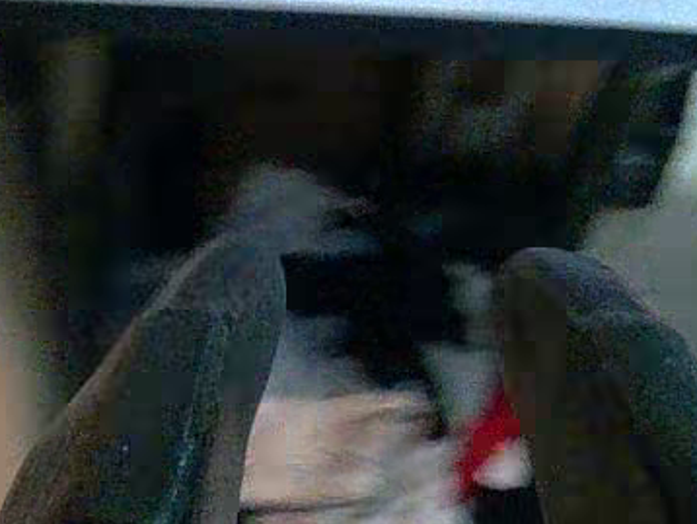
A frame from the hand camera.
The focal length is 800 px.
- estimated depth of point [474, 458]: 66.8 centimetres
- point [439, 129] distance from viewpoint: 87.7 centimetres
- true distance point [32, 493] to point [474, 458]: 63.5 centimetres
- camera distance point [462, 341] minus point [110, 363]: 69.7 centimetres
